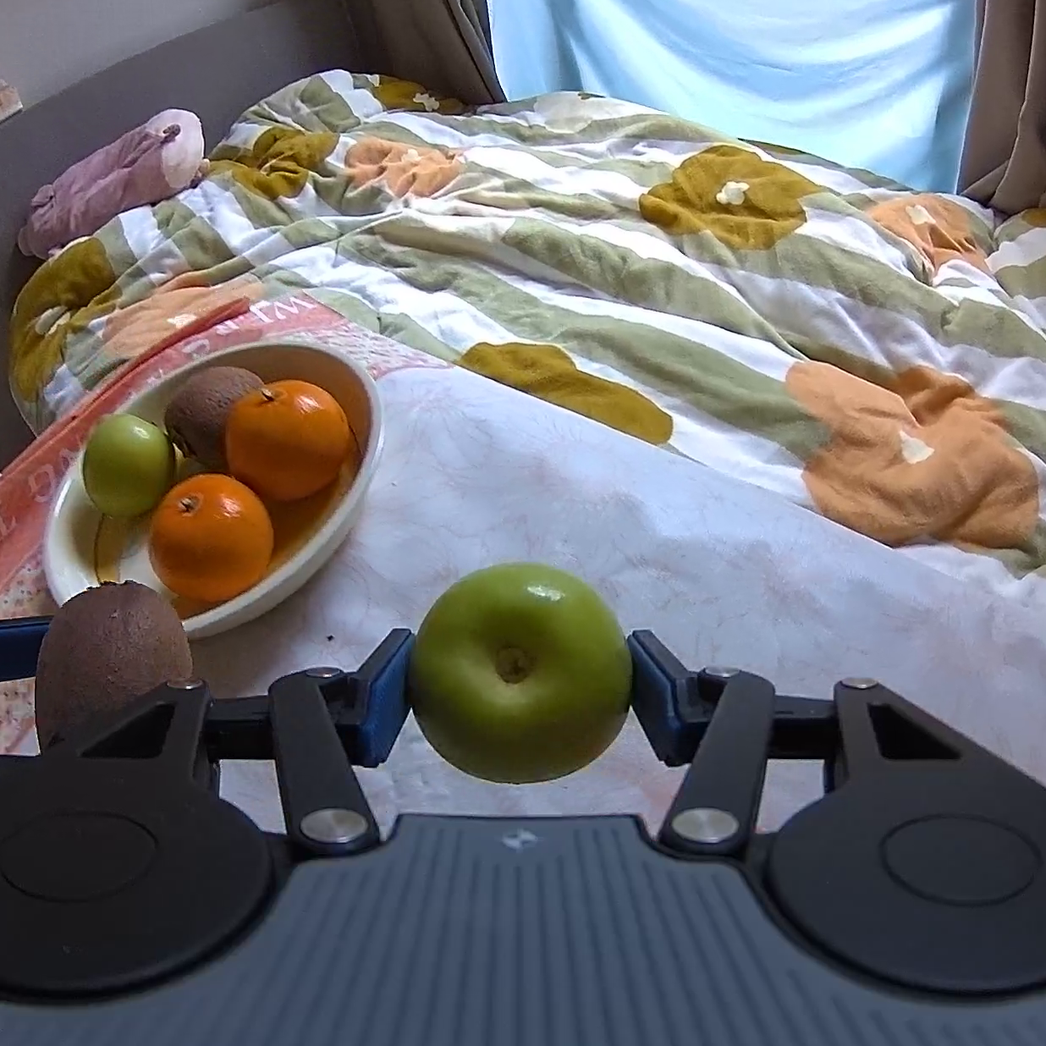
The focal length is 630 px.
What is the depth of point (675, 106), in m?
1.24
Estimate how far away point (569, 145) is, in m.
1.03
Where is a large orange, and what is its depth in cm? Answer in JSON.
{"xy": [209, 528], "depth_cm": 24.3}
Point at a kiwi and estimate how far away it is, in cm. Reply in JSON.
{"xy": [115, 643], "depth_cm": 14.1}
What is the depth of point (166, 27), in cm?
100.2
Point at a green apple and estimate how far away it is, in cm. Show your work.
Position in the image: (519, 666)
Opposite edges: (410, 673), (630, 673)
Size in the image = 630 - 410 = 220 px
True size ≈ 4.4 cm
Distance from the camera = focal length · true size / size in the image = 630 · 4.4 / 220 = 12.6 cm
